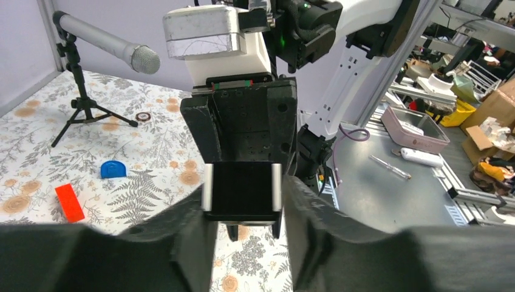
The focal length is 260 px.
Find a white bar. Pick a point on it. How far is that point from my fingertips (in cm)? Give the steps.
Where the fingertips would meet: at (254, 181), depth ≈ 14.9 cm
White bar: at (276, 166), depth ≈ 10.6 cm
Ahead = object depth - fingertip depth = 10.6 - 14.9 = -4.3 cm
Right of the fingertips ≈ 0.9 cm
Down from the fingertips ≈ -1.1 cm
Distance = √(ahead² + right² + down²) = √((-4.3)² + 0.9² + (-1.1)²) = 4.5 cm
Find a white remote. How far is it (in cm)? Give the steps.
Location: (413, 155)
Edge pixels: (400, 152), (443, 162)
Span in pixels = √((443 - 400)² + (162 - 152)²) = 44 px
True span ≈ 14.5 cm
Depth = focal length · true span / span in pixels = 260 · 14.5 / 44 = 85.7 cm
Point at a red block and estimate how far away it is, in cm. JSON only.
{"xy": [67, 196], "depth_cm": 48.0}
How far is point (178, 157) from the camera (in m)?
0.65
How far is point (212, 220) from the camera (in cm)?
10.1
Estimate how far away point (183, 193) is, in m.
0.57
